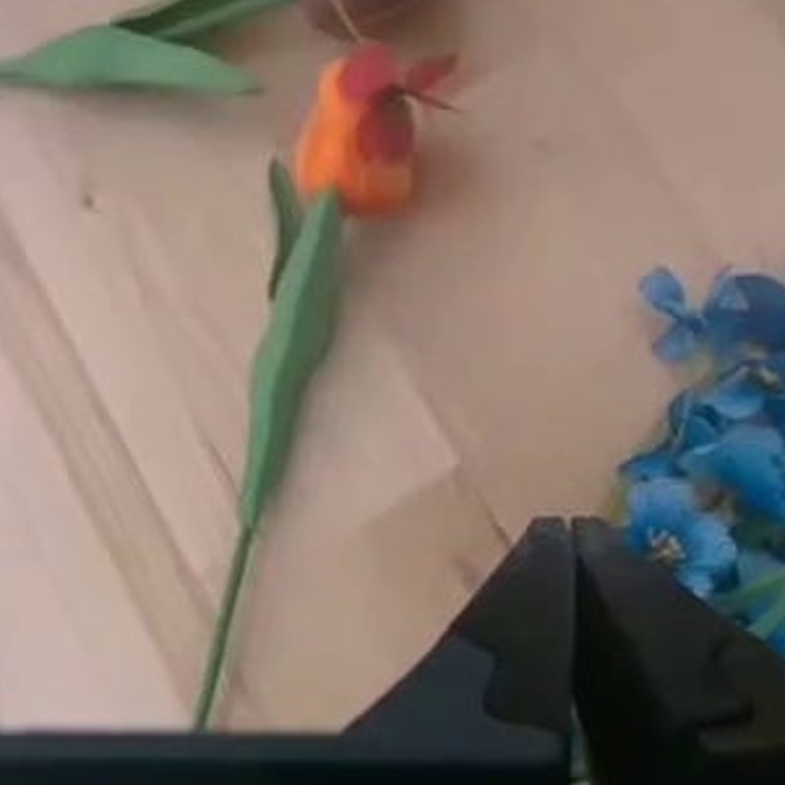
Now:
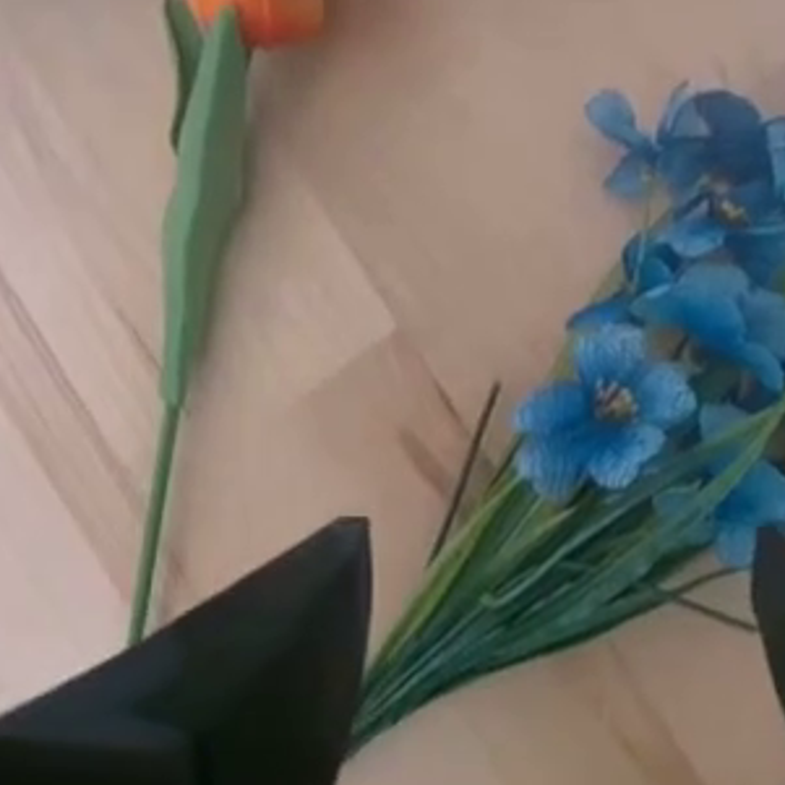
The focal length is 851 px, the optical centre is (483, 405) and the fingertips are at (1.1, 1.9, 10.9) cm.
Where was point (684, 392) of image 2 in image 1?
[727, 542]
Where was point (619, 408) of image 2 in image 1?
[668, 554]
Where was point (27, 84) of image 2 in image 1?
[139, 232]
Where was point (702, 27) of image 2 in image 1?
[742, 215]
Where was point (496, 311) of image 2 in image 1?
[550, 451]
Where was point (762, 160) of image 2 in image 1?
out of view
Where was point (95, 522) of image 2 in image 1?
[164, 629]
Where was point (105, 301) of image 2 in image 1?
[193, 427]
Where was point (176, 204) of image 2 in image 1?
[266, 349]
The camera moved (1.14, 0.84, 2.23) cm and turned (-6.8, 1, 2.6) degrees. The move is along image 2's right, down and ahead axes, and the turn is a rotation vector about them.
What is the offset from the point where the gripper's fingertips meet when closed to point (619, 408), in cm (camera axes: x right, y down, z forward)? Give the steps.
Match in image 1: (668, 554)
Lens distortion: small
Without the rotation = (668, 554) rotated by (6.8, -1, -2.6) degrees = (654, 443)
Parallax in x = 654 - 619 = 35 px
Pixels from centre = 654 - 483 = 171 px
Depth = (focal length * move right - pixels from centre * move ahead) / parallax = (851 * 1.14 - 171 * 2.23) / 35 = (970.14 - 381.33) / 35 = 588.81 / 35 = 16.8 cm
Right of the camera = (x - centre x) * depth / focal length = (619 - 483) * 16.8 / 851 = 2.7 cm
Down from the camera = (y - centre y) * depth / focal length = (408 - 405) * 16.8 / 851 = 0.1 cm
Offset = (right, down, depth) - fingertips = (2.7, 0.1, 16.8) - (1.1, 1.9, 10.9) = (1.6, -1.8, 5.9) cm
Between the fingers? no
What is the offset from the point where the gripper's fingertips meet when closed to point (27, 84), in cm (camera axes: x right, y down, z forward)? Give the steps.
Match in image 1: (139, 232)
Lens distortion: small
Without the rotation = (139, 232) rotated by (6.8, -1, -2.6) degrees = (100, 139)
Parallax in x = 100 - 27 = 73 px
Pixels from centre = 100 - 483 = -383 px
Depth = (focal length * move right - pixels from centre * move ahead) / parallax = (851 * 1.14 - (-383) * 2.23) / 73 = (970.14 - (-854.09)) / 73 = 1824.23 / 73 = 25.0 cm
Right of the camera ≈ -13.6 cm
Down from the camera ≈ -9.5 cm
Offset = (right, down, depth) - fingertips = (-13.6, -9.5, 25.0) - (1.1, 1.9, 10.9) = (-14.7, -11.4, 14.1) cm
Between the fingers? no
